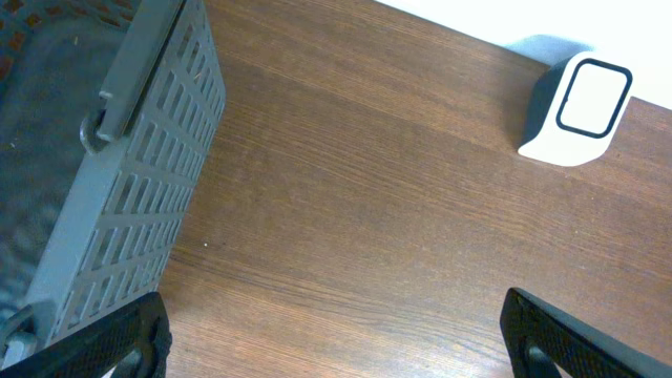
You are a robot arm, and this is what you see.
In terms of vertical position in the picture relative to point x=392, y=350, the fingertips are further up.
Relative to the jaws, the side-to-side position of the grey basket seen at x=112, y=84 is 11.1 cm to the left.
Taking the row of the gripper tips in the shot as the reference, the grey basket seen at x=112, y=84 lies above it.
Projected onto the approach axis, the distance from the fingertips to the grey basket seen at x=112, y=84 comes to 10.2 cm.
